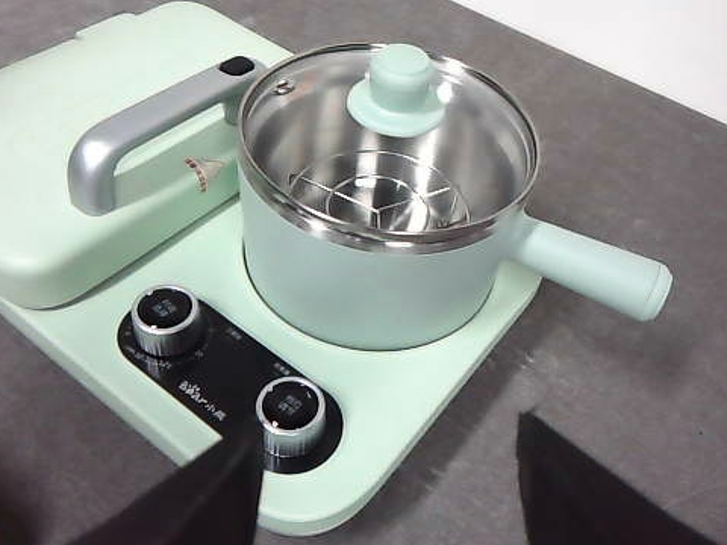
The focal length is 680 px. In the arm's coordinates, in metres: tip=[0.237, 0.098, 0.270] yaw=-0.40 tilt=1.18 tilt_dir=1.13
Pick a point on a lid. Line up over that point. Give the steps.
Lid: at (435, 144)
Where the gripper would land: below the picture
Error right in the picture ≈ 0.038 m
Error up in the picture ≈ 0.275 m
Picture right, in the arm's axes = (cos(yaw), sin(yaw)) = (cos(-0.40), sin(-0.40)) = (0.921, -0.389)
Picture up, in the arm's axes = (-sin(yaw), cos(yaw)) = (0.389, 0.921)
Move = error right × picture right + error up × picture up = 0.038 × (0.921, -0.389) + 0.275 × (0.389, 0.921) = (0.142, 0.238) m
New position = tip + move = (0.237, 0.098) + (0.142, 0.238) = (0.379, 0.336) m
Distance to move = √(0.142² + 0.238²) = 0.277 m
Lined up already (within 0.02 m)? 0.277 ≥ 0.02, so no
